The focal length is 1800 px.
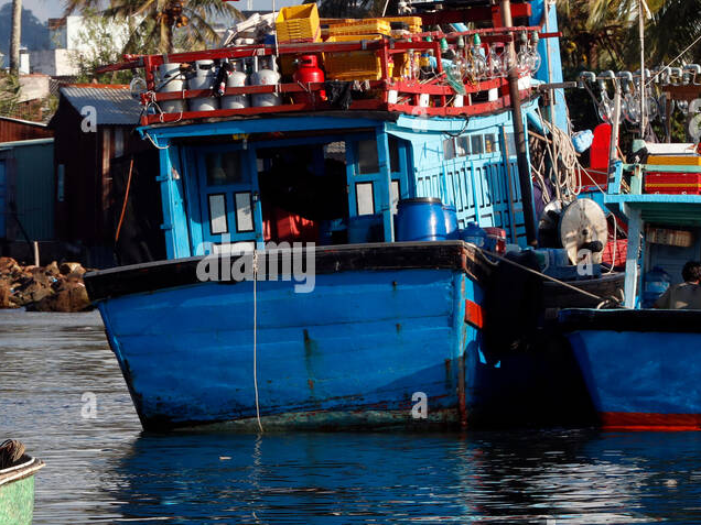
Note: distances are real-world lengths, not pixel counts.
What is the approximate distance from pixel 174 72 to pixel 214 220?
1.80 m

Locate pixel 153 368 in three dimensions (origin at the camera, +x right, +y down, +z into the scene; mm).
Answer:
(-2251, 1210, 20556)

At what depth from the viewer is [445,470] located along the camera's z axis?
1860cm

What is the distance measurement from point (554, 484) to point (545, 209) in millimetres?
7161

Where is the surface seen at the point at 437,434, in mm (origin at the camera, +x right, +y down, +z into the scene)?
(1002, 1994, 20954)

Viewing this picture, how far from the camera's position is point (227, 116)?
20606 mm

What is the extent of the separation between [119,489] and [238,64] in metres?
5.81

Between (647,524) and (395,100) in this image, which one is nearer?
(647,524)

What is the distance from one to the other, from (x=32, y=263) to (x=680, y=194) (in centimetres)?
3985

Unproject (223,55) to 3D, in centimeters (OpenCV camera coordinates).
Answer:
(-147, -239, 2084)

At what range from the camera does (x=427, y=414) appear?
67.8 ft

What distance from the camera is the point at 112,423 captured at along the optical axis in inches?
932

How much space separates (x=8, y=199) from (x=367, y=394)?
39491 mm

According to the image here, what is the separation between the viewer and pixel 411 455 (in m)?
19.5

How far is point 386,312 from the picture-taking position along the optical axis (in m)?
19.6

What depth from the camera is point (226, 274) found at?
19.4 m

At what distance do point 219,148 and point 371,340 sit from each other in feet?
10.4

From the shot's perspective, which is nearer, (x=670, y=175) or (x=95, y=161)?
(x=670, y=175)

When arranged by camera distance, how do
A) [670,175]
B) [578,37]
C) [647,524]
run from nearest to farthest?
[647,524] < [670,175] < [578,37]

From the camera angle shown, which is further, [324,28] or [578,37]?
[578,37]

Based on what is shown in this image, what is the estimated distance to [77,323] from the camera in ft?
147

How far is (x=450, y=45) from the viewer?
76.1ft

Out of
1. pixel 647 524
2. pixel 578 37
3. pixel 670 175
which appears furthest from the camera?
pixel 578 37
